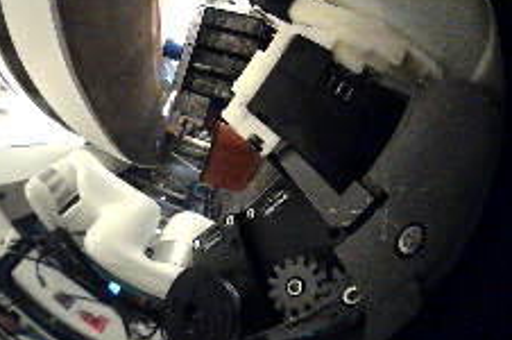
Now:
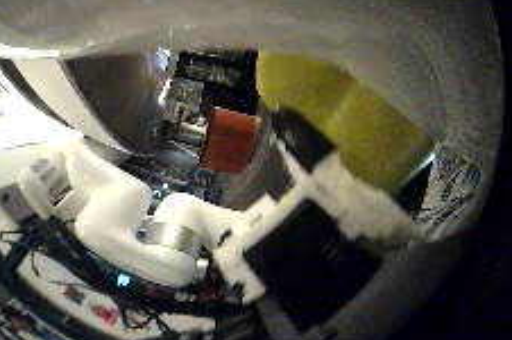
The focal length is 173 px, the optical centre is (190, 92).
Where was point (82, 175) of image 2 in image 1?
[92, 190]
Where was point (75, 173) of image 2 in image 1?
[85, 188]
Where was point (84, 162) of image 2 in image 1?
[94, 177]
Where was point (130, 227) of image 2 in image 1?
[140, 245]
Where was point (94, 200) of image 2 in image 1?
[104, 216]
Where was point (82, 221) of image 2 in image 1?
[92, 236]
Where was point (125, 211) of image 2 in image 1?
[136, 230]
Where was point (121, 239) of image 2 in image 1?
[131, 257]
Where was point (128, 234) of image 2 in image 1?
[138, 252]
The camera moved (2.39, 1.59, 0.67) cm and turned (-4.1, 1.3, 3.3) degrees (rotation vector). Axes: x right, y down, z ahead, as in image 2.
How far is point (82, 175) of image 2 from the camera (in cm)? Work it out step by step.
Match in image 1: (92, 190)
Lens distortion: too large to triangulate
Depth by eye ≈ 26.7 cm
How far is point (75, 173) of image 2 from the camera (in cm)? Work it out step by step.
Match in image 1: (85, 188)
Lens distortion: too large to triangulate
Depth by eye ≈ 26.9 cm
